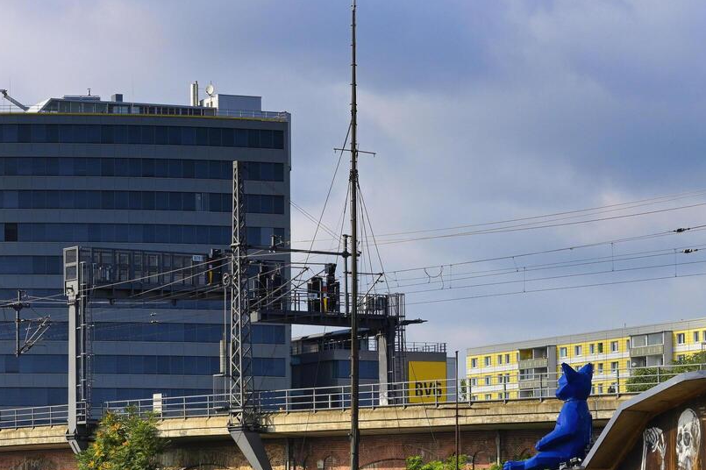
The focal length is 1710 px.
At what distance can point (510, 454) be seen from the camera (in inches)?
2140

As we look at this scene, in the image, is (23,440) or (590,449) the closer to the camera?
(590,449)

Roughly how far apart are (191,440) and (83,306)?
758 cm

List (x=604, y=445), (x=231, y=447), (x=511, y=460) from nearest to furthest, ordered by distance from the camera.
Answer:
(x=604, y=445)
(x=511, y=460)
(x=231, y=447)

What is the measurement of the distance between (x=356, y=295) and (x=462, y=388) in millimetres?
12242

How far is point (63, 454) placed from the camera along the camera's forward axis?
71.1m

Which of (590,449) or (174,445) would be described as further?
(174,445)

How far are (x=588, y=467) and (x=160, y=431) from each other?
27199 mm

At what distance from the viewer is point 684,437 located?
3798 centimetres

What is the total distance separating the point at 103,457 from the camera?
65.2 m

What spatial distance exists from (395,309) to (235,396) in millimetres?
12825

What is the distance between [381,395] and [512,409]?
7337mm

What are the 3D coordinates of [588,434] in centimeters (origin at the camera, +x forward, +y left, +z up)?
(4483, -613, -520)

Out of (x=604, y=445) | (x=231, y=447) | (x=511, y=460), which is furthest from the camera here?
(x=231, y=447)

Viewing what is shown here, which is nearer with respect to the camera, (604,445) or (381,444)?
(604,445)

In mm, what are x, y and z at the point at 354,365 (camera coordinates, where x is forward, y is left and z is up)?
(49023, -52, -3735)

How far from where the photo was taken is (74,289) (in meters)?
69.1

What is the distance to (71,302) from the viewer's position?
226ft

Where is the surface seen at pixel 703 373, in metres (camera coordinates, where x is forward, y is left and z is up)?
(36.06, -7.30, -2.90)

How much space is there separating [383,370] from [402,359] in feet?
16.7

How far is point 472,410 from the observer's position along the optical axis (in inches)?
2155

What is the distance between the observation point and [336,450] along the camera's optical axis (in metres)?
59.4

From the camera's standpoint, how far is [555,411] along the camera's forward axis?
52884 mm
